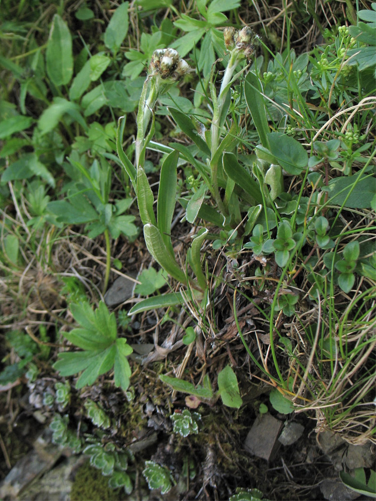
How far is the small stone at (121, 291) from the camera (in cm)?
45.9
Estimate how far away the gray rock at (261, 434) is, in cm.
40.1
